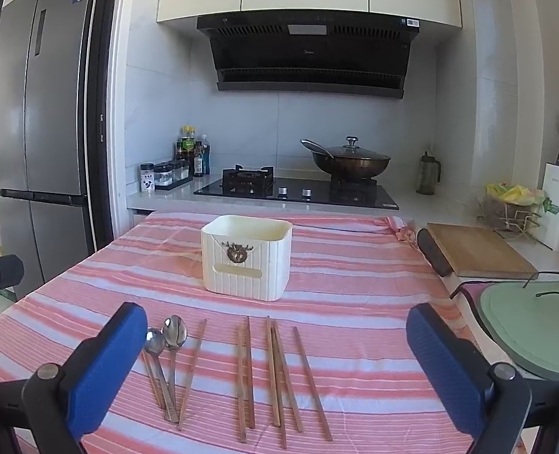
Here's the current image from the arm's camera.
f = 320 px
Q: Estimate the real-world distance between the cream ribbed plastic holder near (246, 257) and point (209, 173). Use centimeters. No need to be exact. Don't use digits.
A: One hundred ten centimetres
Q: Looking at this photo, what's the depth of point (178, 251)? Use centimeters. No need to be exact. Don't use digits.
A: Seventy-eight centimetres
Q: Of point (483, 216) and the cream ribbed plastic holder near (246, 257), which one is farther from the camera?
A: Point (483, 216)
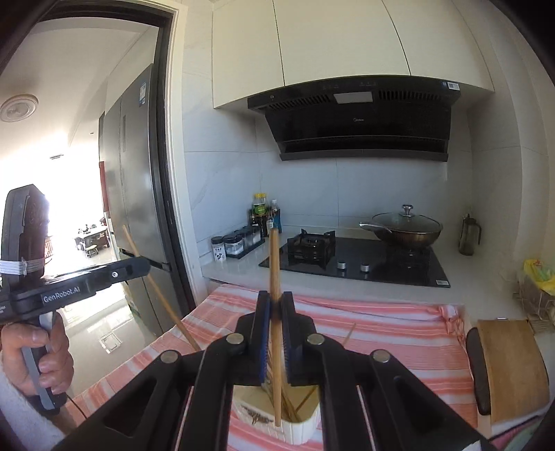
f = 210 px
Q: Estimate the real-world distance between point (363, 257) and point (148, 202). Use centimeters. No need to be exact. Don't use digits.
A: One hundred centimetres
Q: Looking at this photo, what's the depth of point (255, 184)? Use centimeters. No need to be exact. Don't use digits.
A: One hundred twenty-six centimetres
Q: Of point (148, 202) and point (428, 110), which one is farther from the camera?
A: Point (148, 202)
